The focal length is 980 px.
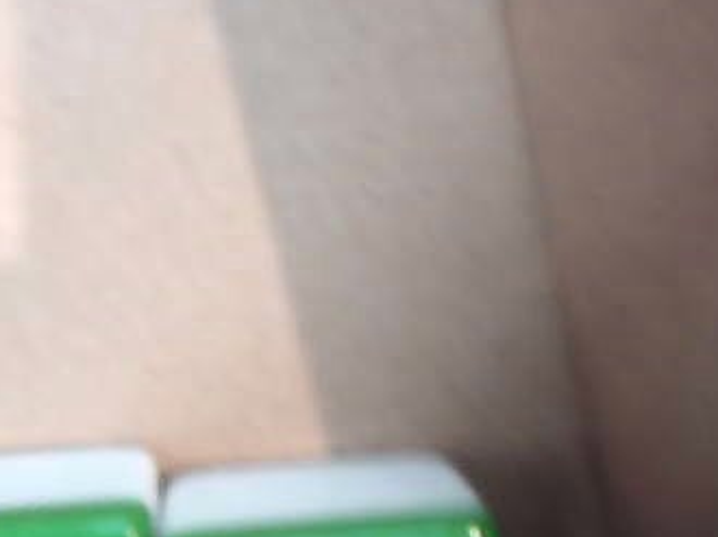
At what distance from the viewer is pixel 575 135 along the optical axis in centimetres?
9.5

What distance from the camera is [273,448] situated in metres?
0.110

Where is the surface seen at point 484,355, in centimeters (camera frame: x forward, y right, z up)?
(11.2, 1.4, -1.0)

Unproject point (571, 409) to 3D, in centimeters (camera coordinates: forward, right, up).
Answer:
(11.5, 2.4, -1.6)

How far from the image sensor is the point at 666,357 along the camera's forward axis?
0.088 meters

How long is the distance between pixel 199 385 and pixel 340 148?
30 millimetres

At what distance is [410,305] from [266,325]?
16mm

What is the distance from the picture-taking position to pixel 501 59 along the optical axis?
0.107 metres

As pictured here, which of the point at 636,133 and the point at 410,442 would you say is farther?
the point at 410,442

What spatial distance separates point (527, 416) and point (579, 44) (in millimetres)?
44

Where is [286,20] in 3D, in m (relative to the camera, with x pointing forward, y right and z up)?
(0.102, -0.008, 0.025)

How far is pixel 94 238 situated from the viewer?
102 millimetres

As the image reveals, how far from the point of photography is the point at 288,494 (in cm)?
9.5

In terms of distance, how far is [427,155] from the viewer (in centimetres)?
10.7

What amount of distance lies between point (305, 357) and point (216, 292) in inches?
0.49

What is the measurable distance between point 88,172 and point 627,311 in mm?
55

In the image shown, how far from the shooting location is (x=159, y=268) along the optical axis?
0.341 ft

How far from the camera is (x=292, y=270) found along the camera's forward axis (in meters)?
0.107

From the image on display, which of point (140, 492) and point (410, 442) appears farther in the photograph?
point (410, 442)

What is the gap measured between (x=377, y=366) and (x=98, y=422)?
0.103ft
